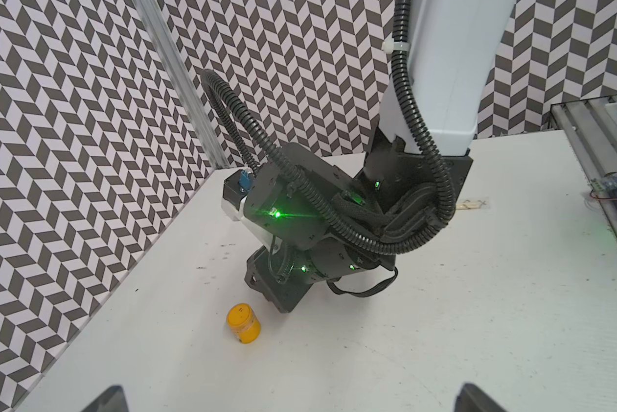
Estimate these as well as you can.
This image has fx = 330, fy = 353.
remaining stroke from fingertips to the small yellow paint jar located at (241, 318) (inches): 9
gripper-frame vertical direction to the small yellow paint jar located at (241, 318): down
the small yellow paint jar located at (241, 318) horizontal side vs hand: left
